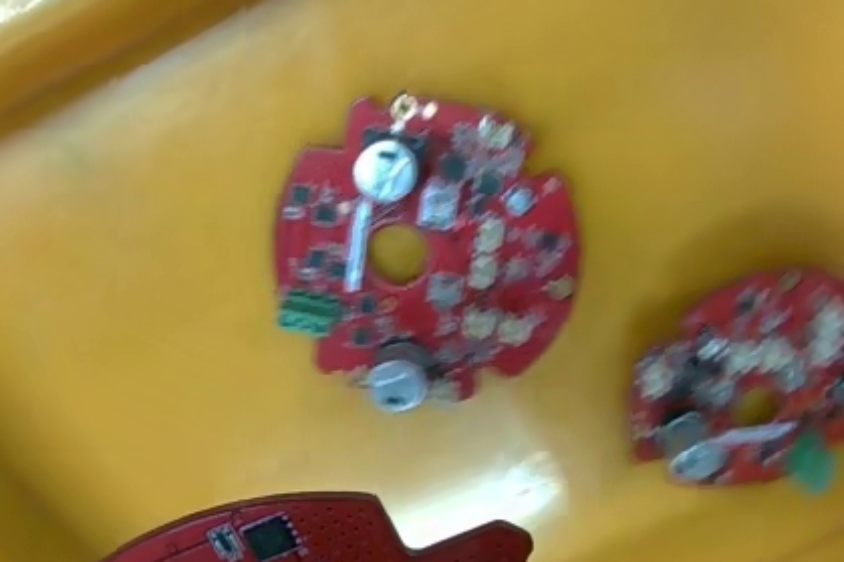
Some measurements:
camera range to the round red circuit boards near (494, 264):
230 millimetres
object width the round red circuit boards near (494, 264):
90 millimetres
